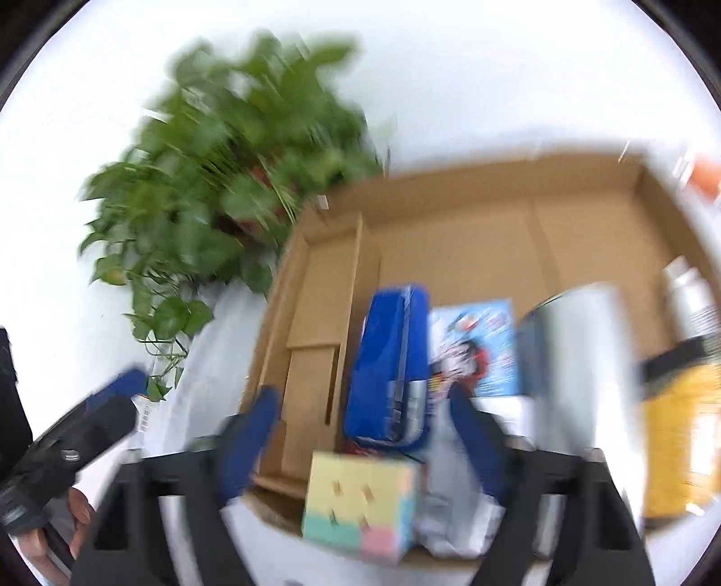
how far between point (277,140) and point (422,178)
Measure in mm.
174 mm
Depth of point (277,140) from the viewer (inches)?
10.6 in
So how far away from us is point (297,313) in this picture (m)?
0.266 m
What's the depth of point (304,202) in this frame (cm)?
31.6 cm
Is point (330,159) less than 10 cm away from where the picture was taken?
no
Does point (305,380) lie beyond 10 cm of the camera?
yes
